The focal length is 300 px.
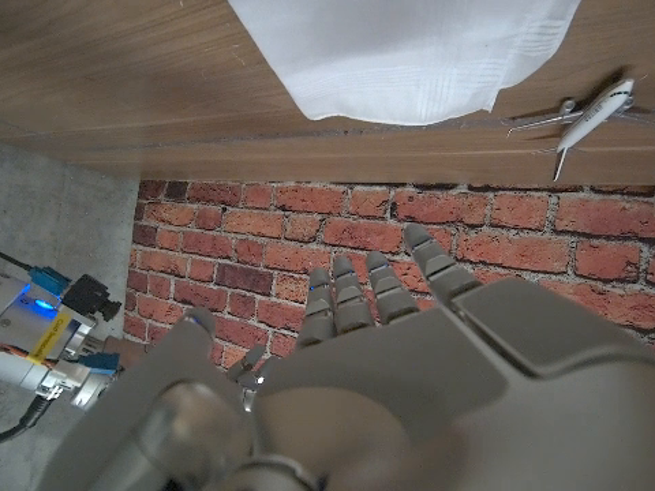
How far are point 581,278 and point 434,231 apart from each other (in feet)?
0.830

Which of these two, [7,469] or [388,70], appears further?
[7,469]

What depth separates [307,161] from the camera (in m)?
0.589

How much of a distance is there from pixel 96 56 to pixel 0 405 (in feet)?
3.197

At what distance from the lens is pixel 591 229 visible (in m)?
0.564

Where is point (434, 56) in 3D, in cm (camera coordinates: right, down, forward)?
(8.8, -14.4, 26.2)

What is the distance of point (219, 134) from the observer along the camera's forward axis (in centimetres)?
49.7

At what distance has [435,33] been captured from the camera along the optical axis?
0.239 m

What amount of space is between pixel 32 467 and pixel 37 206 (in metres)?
0.713

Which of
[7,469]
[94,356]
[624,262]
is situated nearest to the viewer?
[94,356]

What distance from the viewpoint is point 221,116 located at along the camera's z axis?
16.73 inches

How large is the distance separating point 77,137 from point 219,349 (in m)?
0.561

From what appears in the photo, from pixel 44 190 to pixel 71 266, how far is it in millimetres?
215

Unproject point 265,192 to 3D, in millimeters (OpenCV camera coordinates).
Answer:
(-166, -126, 789)

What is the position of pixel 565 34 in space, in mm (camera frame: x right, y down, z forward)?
(171, -140, 236)

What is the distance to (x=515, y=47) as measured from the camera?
24.4cm

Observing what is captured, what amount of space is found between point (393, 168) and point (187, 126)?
362 mm

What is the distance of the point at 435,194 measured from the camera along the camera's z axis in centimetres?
64.9

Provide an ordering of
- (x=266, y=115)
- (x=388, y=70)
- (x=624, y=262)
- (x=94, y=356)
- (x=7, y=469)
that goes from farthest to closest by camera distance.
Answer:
(x=7, y=469), (x=624, y=262), (x=266, y=115), (x=388, y=70), (x=94, y=356)

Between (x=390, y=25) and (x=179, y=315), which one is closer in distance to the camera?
(x=390, y=25)

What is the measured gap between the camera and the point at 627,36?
0.234 metres

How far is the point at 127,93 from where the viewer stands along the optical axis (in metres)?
0.385

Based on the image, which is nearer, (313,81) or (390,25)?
(390,25)
